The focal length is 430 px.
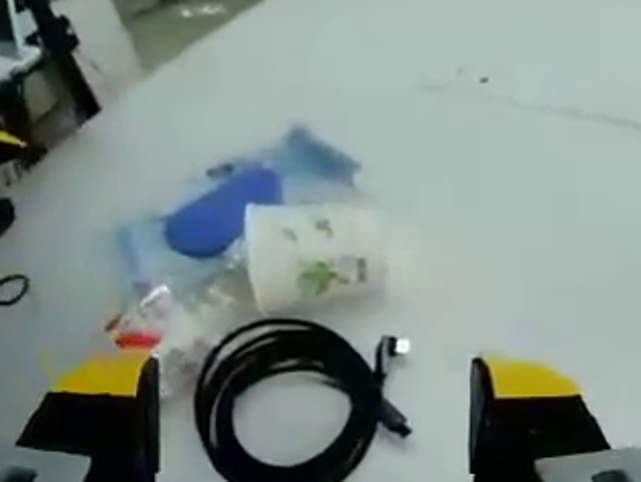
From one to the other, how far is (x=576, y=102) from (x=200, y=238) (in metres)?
0.38

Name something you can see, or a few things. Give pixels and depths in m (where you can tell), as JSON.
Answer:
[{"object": "cable", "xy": [285, 405]}, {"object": "cup", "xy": [312, 257], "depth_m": 0.247}]

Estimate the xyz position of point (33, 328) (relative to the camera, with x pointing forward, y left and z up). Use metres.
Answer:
(0.319, 0.252, -0.090)

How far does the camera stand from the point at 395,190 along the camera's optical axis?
0.34 metres

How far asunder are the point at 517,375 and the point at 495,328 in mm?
172

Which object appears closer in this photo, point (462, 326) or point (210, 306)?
point (462, 326)

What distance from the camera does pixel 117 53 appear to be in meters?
1.73

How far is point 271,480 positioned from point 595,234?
0.27 m

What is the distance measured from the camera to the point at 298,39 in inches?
23.30

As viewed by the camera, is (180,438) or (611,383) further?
(180,438)

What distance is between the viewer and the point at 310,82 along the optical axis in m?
0.49

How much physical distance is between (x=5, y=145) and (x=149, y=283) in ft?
0.51

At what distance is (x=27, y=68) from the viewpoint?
0.42 m

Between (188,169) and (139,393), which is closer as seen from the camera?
(139,393)

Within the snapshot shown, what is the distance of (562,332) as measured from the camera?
0.23m

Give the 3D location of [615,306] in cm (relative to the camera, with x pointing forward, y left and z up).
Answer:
(23.1, -19.0, -5.1)

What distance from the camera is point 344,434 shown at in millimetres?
218

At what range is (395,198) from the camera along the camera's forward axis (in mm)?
339
